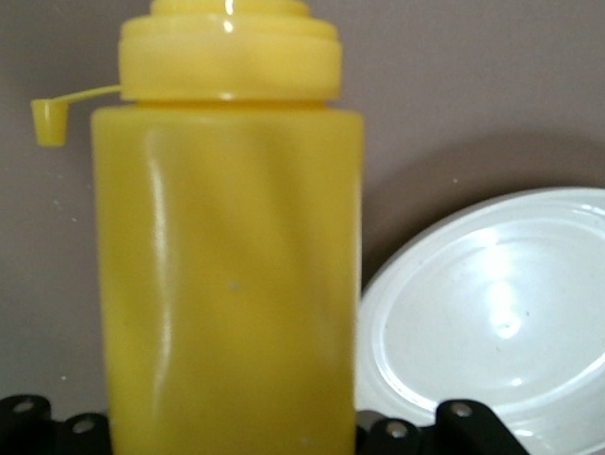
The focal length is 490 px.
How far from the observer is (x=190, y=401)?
79 millimetres

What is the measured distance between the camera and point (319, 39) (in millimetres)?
81

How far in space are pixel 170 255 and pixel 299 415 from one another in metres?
0.035

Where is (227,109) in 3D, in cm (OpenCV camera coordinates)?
(-1.2, -1.8, 7.5)

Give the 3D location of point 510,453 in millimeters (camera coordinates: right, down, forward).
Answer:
(39, 42, 94)

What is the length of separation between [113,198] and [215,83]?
25mm

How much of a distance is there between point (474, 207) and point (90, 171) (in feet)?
0.600

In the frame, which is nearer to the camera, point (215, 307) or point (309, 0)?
point (215, 307)

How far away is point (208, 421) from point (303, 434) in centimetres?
1.7

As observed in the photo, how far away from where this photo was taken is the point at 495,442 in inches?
3.83

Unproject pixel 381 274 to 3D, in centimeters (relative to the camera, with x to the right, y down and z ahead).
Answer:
(3.7, 2.2, 23.6)

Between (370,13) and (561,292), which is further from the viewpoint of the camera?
(561,292)

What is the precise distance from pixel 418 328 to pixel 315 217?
21.7 cm

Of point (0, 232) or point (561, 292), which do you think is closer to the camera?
point (0, 232)

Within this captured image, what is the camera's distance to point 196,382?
0.079 m

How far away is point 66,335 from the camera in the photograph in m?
0.282

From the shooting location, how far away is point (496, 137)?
0.231 meters

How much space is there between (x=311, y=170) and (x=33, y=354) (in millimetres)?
277

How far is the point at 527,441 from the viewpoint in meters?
0.321

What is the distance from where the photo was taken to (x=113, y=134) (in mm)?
76

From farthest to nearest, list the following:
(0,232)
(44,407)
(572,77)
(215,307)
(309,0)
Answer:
(0,232) > (572,77) > (309,0) > (44,407) > (215,307)

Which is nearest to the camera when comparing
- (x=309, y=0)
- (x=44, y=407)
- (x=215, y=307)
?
(x=215, y=307)

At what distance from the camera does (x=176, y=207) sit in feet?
0.242
